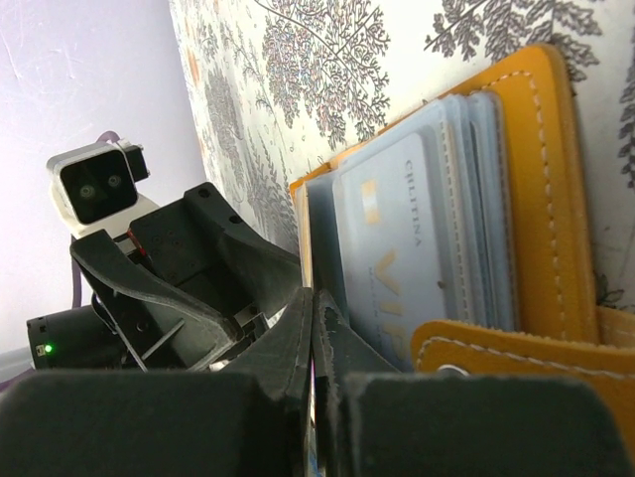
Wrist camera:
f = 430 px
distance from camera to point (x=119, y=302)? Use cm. 23.8 cm
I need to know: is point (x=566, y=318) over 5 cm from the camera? yep
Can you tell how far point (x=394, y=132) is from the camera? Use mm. 98 mm
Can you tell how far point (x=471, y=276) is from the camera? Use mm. 81 mm
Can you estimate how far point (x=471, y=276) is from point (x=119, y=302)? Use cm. 21.2 cm
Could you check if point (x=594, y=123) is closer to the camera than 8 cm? yep
